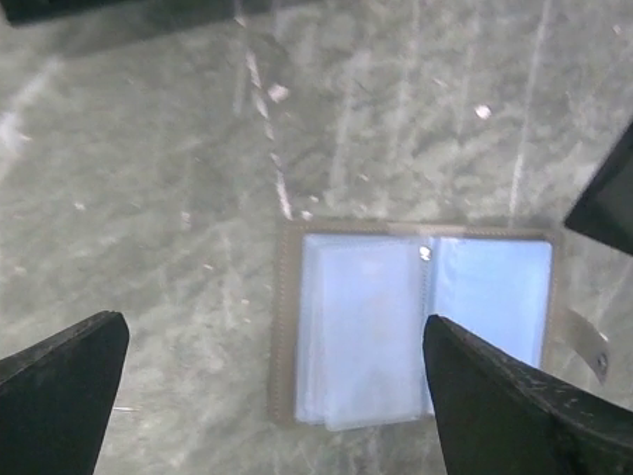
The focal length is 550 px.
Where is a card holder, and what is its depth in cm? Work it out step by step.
Pixel: (360, 283)
Opposite edges: (409, 419), (419, 225)
Span in pixels = sqrt((419 - 409)**2 + (419 - 225)**2) = 194 px
Real span ~ 10.4 cm
Distance = focal length * real span / span in pixels = 550 * 10.4 / 194 = 29.5 cm
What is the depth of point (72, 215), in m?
0.245
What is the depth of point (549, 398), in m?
0.094
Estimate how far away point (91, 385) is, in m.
0.133
